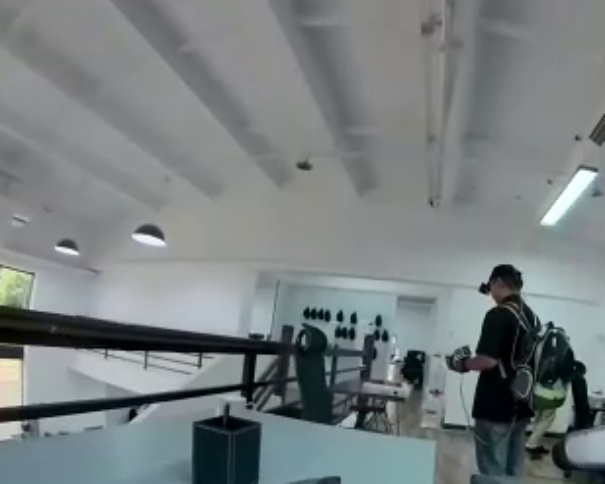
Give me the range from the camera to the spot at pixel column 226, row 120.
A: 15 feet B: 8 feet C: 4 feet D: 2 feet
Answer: A
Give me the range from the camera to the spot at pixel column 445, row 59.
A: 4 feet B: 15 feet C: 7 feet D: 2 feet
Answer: C
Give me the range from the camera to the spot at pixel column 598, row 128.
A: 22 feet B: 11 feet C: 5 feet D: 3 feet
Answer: C
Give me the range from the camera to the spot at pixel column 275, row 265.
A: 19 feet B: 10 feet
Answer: A
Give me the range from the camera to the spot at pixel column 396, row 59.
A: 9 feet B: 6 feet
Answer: A
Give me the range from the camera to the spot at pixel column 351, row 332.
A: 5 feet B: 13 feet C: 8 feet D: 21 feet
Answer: D
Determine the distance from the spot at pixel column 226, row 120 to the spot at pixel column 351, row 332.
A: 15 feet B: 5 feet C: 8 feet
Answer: A
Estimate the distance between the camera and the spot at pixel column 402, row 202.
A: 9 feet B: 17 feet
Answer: B
